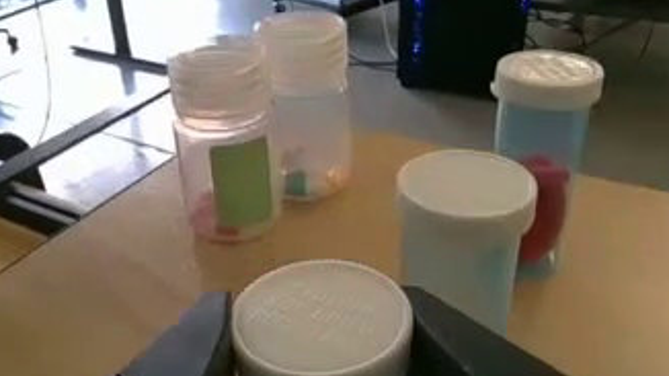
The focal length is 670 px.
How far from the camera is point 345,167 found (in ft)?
0.792

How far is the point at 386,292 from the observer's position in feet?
0.331

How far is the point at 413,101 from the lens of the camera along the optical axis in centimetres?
278.6

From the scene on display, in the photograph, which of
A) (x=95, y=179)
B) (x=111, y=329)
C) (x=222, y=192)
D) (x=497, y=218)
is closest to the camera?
(x=497, y=218)

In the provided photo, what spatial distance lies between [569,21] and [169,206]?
3.148m

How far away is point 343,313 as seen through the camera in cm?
9.8

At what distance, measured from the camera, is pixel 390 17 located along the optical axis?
11.959 feet

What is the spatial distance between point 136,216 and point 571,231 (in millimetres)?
151

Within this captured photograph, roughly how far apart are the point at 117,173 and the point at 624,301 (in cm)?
227.1

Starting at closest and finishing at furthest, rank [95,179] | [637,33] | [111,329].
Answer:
[111,329] < [95,179] < [637,33]

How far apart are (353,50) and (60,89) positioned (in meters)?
1.415

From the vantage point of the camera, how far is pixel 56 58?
333.6cm

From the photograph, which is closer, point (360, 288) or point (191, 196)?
point (360, 288)

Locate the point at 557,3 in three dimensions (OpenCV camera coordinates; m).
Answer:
(0.915, -0.768, 2.905)

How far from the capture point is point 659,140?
2.401 m

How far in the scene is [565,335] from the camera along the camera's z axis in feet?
0.607

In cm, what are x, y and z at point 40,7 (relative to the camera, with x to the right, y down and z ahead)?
(-181.9, -111.8, 394.0)

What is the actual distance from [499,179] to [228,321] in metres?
0.066

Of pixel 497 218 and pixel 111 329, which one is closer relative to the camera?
pixel 497 218

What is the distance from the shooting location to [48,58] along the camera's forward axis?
10.949 ft

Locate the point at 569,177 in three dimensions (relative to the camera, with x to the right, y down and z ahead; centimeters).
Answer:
(6.5, -0.3, 19.5)

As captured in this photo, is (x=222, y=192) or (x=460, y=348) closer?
(x=460, y=348)
